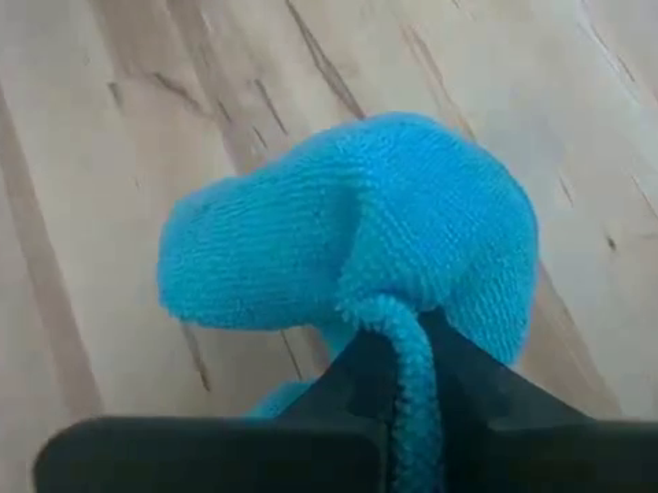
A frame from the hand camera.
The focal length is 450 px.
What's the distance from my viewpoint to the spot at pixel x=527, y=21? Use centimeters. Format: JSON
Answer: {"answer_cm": 27.8}
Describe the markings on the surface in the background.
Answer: Wood grain with dark brown streaks
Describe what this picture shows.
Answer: A bright blue cloth is bunched up at the dark jaws of a gripper above a light wooden surface.
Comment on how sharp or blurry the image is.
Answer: Slightly soft and blurry
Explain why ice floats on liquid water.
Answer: Ice floats because it is less dense than liquid water.
